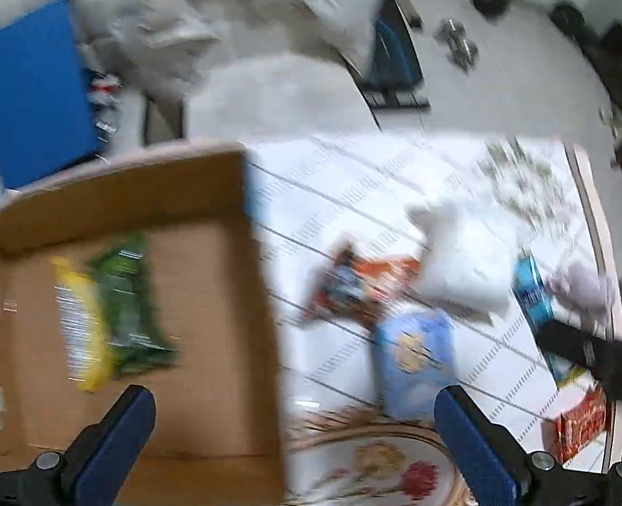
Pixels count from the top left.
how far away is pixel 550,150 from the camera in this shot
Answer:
It's about 403 millimetres away.
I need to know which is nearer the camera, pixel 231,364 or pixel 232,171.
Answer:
The nearer one is pixel 232,171.
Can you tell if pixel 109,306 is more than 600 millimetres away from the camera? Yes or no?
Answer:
No
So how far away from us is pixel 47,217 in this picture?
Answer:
About 255 millimetres from the camera.
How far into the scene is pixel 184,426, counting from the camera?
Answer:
Maybe 287 millimetres.
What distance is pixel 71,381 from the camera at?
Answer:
285 millimetres or so.
